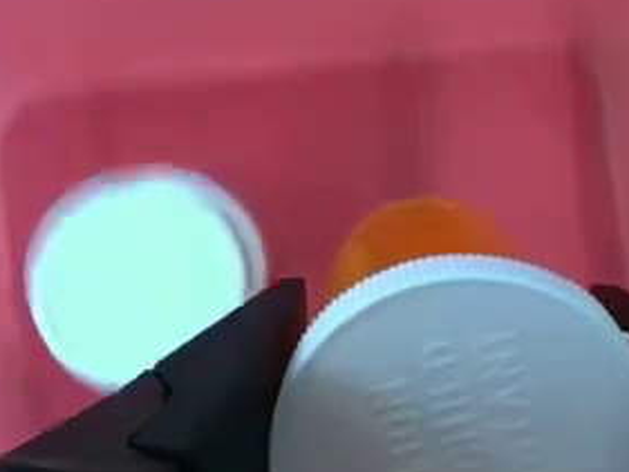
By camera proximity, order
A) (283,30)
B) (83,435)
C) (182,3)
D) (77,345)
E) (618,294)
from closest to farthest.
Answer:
(83,435) < (618,294) < (77,345) < (182,3) < (283,30)

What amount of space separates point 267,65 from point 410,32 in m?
0.04

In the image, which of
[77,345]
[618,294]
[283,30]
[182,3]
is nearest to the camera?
[618,294]

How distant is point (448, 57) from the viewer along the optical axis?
198 millimetres

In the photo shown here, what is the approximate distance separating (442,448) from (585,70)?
0.506 feet

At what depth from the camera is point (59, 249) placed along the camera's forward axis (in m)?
0.12

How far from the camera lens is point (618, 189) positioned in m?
0.20

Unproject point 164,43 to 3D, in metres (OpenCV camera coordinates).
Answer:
(-0.036, -0.048, 0.181)

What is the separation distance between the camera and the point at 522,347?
7.5 centimetres

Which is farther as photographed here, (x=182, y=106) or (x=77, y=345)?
(x=182, y=106)

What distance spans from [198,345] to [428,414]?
0.087 feet

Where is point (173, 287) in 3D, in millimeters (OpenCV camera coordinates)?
(-23, 8, 124)

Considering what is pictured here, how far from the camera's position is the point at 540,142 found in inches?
7.89

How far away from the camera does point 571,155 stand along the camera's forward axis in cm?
20.0

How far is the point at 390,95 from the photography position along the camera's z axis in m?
0.20

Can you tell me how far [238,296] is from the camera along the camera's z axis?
12.4 cm

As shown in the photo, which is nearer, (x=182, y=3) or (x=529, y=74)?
(x=182, y=3)

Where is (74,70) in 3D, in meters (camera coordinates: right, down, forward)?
(-0.061, -0.043, 0.190)

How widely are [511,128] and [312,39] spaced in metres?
0.06

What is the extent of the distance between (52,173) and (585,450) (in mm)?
158

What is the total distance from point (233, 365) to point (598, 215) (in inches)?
6.01

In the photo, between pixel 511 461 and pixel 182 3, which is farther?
pixel 182 3

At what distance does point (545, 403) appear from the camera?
75 mm
